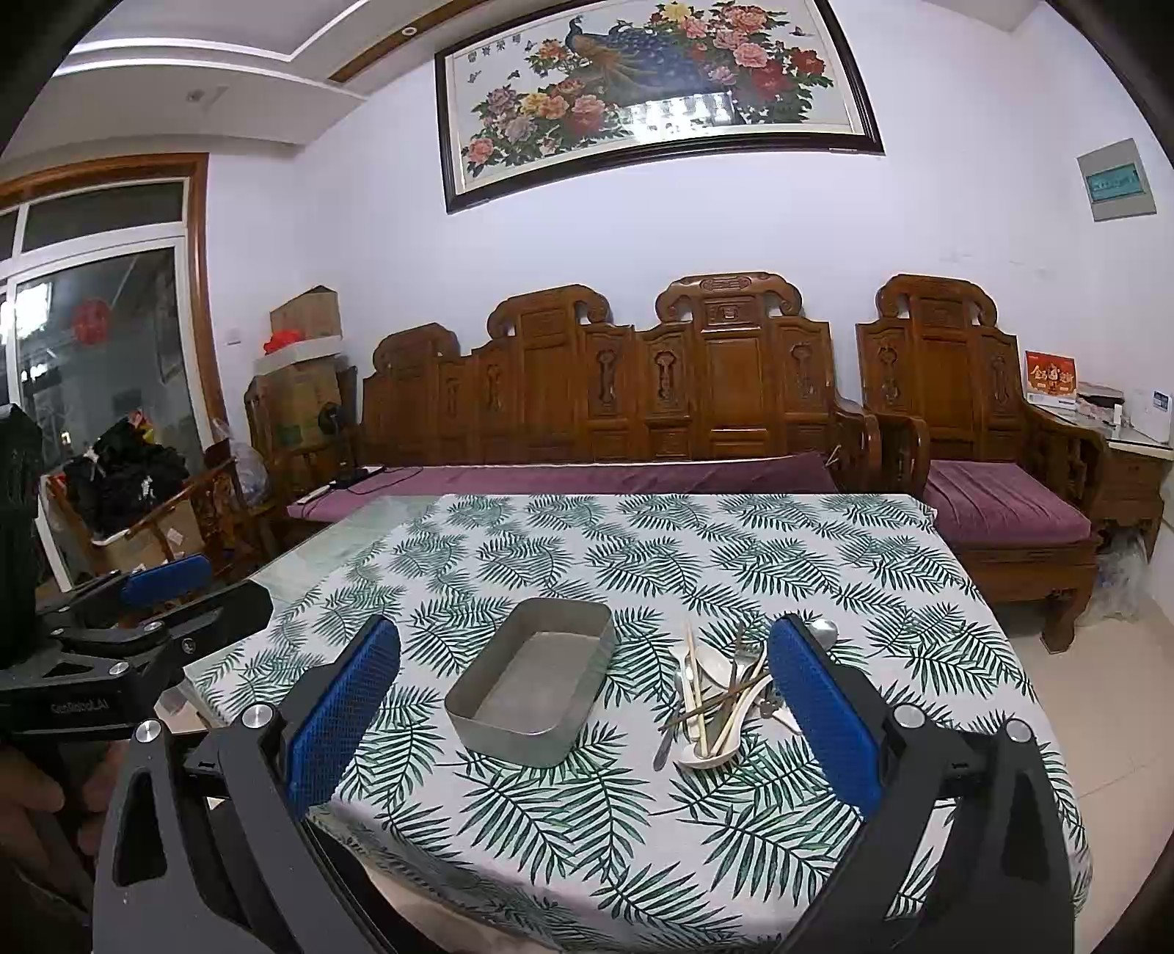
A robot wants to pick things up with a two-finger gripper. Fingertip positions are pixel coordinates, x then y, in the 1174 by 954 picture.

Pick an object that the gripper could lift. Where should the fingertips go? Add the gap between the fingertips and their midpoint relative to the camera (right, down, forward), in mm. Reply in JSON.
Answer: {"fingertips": [[561, 707], [601, 708]], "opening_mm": 40, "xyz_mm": [-3, 208, 408]}

